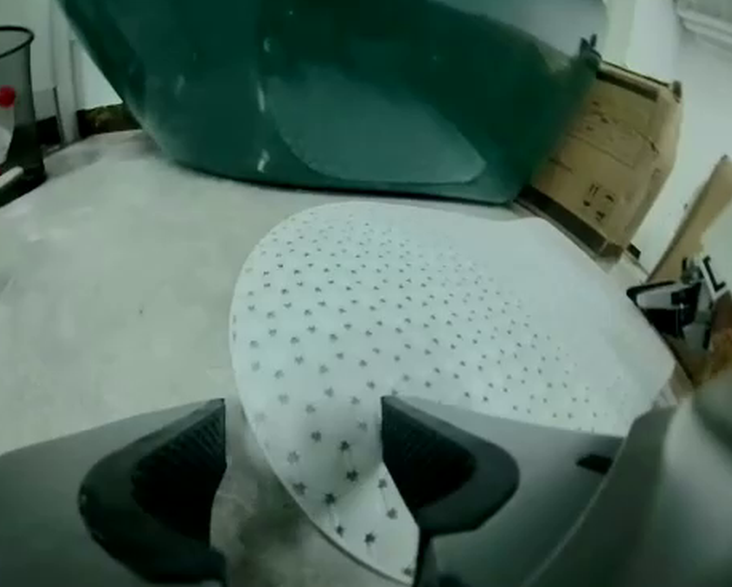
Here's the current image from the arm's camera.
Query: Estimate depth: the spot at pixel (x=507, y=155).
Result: 42.7 centimetres
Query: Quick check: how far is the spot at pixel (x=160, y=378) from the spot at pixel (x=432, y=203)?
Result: 44.5 centimetres
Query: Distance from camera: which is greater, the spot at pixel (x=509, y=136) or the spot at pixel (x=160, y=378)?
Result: the spot at pixel (x=509, y=136)
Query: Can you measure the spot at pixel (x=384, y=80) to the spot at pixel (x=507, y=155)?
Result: 33.5 centimetres
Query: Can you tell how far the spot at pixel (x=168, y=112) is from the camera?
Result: 17.9 centimetres
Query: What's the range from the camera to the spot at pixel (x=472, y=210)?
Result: 48.1 centimetres
